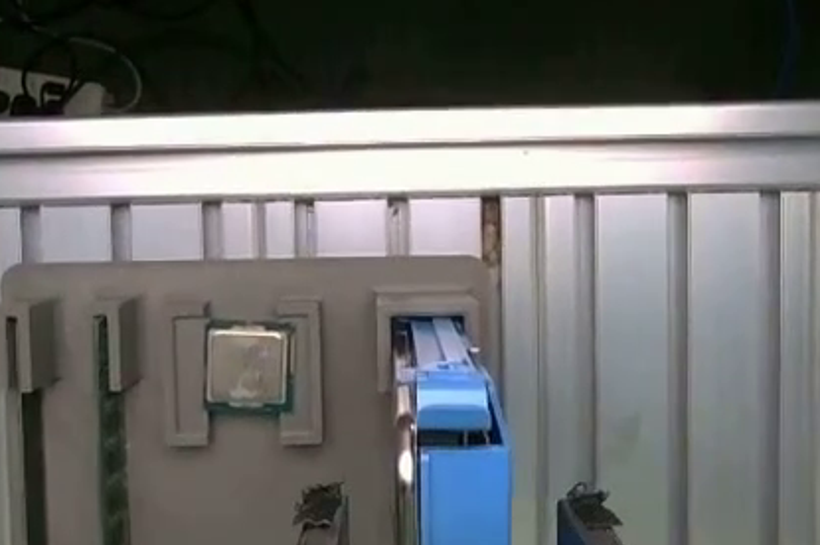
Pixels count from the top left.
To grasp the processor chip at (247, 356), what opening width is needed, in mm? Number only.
33
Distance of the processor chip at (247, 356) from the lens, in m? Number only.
0.317
